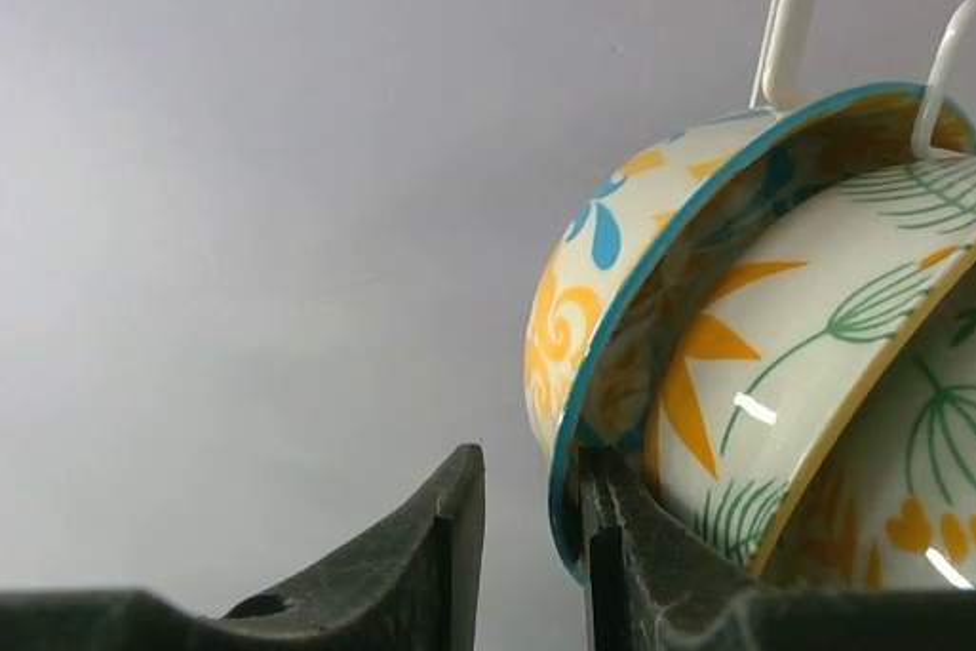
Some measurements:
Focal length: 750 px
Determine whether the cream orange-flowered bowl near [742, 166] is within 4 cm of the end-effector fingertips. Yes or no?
No.
